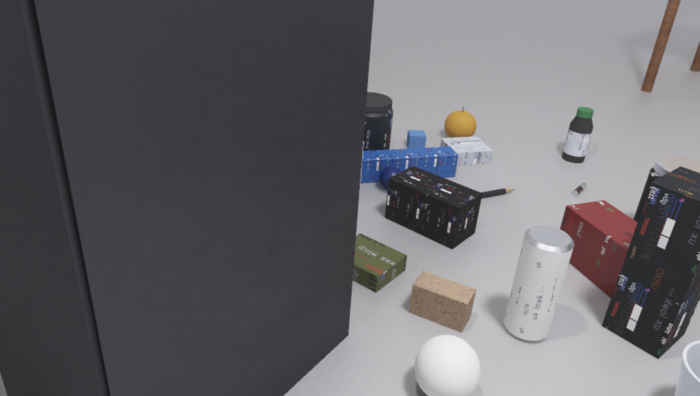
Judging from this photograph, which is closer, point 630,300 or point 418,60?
point 630,300

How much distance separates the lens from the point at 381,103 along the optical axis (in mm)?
1043

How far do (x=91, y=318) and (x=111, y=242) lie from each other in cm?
5.1

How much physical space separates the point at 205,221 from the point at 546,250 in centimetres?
38.0

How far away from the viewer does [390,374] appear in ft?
2.053

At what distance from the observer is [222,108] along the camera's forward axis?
38.8cm

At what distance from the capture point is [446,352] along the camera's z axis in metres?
0.568

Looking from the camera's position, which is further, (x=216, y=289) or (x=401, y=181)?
(x=401, y=181)

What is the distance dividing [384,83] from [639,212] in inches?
32.49

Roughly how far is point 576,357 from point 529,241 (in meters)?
0.154

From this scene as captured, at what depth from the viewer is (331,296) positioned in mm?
608

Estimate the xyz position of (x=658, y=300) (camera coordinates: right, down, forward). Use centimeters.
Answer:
(34.8, 11.6, 65.1)

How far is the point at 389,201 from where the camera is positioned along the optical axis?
0.901 meters

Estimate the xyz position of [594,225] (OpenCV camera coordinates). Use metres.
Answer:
(0.331, 0.037, 0.781)

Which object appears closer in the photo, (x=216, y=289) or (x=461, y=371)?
(x=216, y=289)

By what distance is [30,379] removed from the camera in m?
0.459

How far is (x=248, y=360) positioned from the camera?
51.4 cm
